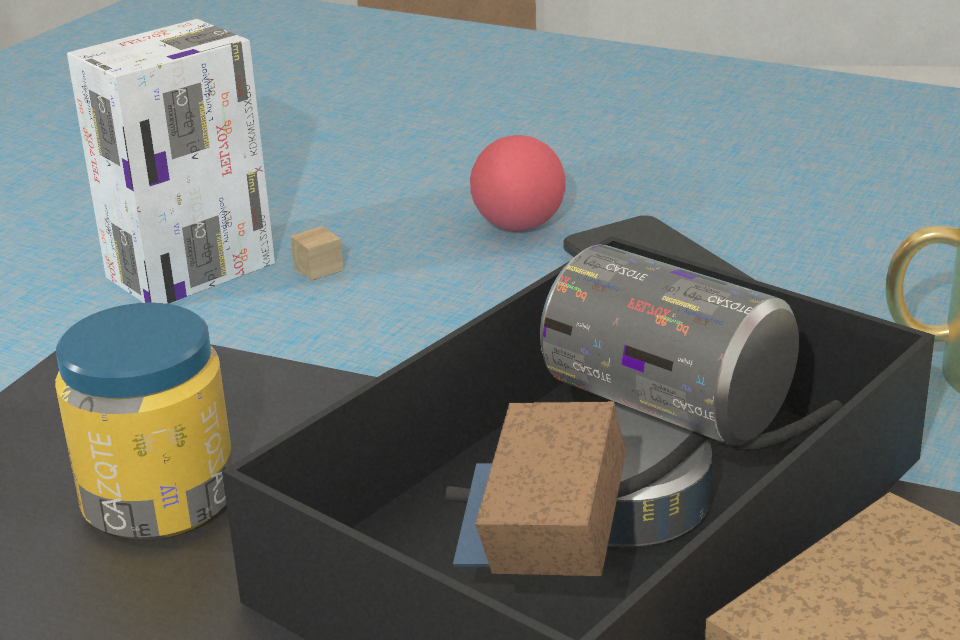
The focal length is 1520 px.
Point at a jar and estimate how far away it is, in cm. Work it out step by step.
Position in the image: (144, 419)
Edge pixels: (126, 305), (164, 537)
Apparent size = √((164 − 126)² + (537 − 305)²) = 235 px
True size ≈ 11.9 cm
Depth = focal length × true size ÷ apparent size = 1520 × 11.9 ÷ 235 = 77.0 cm
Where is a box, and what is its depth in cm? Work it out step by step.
Position in the image: (174, 159)
Edge pixels: (155, 30), (200, 291)
Apparent size = √((200 − 155)² + (291 − 30)²) = 265 px
True size ≈ 17.1 cm
Depth = focal length × true size ÷ apparent size = 1520 × 17.1 ÷ 265 = 98.1 cm
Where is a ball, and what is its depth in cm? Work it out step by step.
Position in the image: (517, 183)
Edge pixels: (470, 183), (565, 183)
Apparent size = 565 − 470 = 95 px
True size ≈ 6.5 cm
Depth = focal length × true size ÷ apparent size = 1520 × 6.5 ÷ 95 = 104.0 cm
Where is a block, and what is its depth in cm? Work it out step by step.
Position in the image: (317, 253)
Edge pixels: (293, 260), (340, 246)
Apparent size = √((340 − 293)² + (260 − 246)²) = 49 px
True size ≈ 3.4 cm
Depth = focal length × true size ÷ apparent size = 1520 × 3.4 ÷ 49 = 105.5 cm
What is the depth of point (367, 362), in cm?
91.5
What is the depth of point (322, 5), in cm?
156.0
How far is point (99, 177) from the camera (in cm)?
97.9
